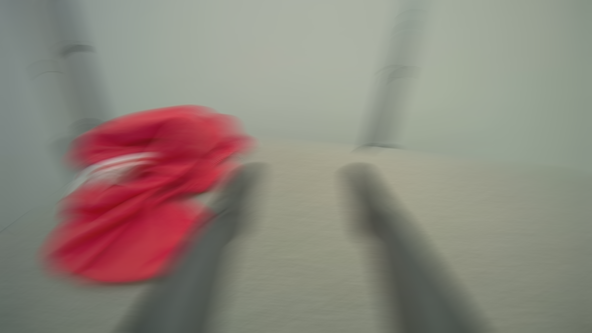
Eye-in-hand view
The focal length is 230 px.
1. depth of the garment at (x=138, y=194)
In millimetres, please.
252 millimetres
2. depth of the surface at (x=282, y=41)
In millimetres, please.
659 millimetres
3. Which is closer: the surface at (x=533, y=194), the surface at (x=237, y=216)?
the surface at (x=237, y=216)
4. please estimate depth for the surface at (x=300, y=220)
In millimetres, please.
271 millimetres
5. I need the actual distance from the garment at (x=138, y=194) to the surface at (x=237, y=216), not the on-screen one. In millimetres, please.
234 millimetres
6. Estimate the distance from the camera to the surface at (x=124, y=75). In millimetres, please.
717 millimetres
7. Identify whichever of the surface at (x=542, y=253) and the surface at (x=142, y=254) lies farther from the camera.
the surface at (x=542, y=253)
